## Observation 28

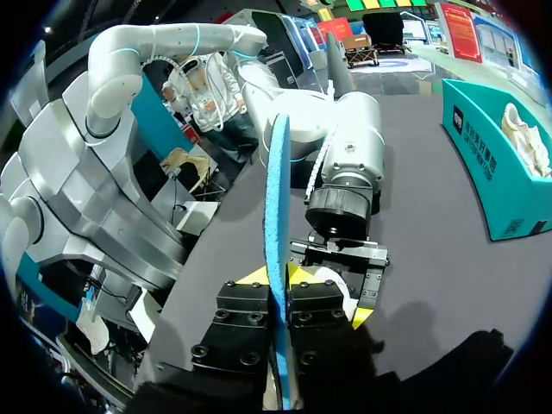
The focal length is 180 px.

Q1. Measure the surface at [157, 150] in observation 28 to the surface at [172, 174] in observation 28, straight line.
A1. 1253mm

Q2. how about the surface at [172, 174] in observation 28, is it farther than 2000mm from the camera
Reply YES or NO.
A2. NO

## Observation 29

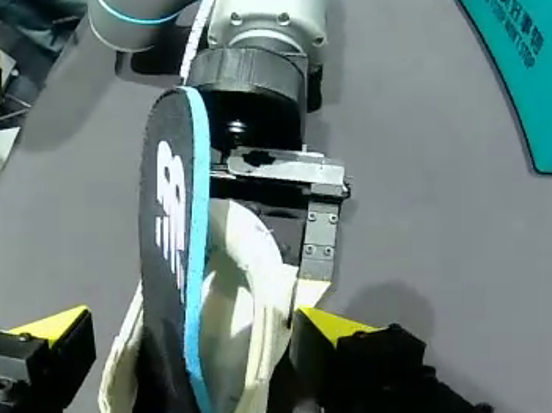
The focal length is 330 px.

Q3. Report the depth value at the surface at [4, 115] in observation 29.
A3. 1423mm

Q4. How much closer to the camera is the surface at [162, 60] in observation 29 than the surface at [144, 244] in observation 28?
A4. 162mm

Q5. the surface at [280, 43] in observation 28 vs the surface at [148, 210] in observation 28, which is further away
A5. the surface at [280, 43] in observation 28

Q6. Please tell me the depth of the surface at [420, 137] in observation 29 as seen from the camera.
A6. 279mm

